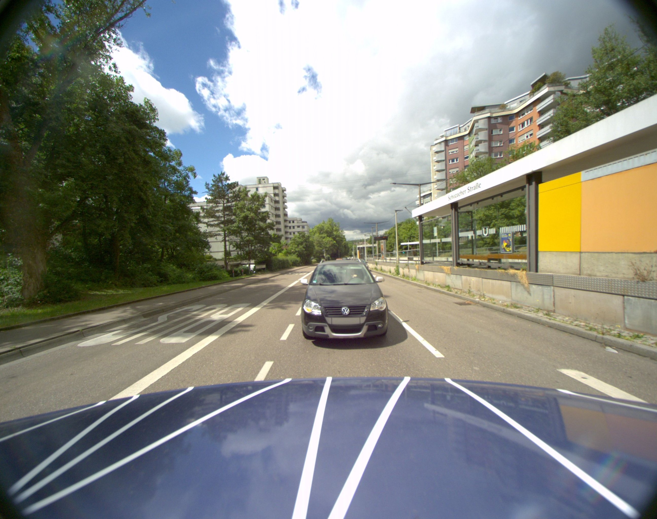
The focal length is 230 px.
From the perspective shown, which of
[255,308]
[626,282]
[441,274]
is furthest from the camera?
[441,274]

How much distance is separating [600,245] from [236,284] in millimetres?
15844

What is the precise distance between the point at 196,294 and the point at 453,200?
1227cm

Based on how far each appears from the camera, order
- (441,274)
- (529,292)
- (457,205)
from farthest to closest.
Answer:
(441,274), (457,205), (529,292)

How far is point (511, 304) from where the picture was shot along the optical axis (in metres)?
6.36

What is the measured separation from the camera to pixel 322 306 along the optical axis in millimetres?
4063

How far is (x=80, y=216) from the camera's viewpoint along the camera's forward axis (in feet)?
32.1

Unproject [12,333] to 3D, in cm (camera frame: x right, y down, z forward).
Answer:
(-735, 165, 534)

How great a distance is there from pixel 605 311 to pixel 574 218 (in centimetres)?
181

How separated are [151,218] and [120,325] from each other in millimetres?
12507

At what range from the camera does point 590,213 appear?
14.1ft

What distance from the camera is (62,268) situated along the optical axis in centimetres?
1292

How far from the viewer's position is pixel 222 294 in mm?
11514

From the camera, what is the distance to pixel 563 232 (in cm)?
482

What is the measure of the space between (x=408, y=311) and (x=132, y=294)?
520 inches

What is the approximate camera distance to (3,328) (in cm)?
560

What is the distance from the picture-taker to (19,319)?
21.4 ft

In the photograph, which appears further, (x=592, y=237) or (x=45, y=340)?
(x=45, y=340)

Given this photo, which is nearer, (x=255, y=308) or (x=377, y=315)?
(x=377, y=315)

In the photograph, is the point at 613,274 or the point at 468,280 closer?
the point at 613,274

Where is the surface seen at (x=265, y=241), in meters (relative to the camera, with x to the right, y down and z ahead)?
(-7.20, -2.27, 25.76)

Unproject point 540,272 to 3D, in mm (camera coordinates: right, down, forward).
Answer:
(4933, 235, 5406)

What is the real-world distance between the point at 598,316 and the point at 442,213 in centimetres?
768
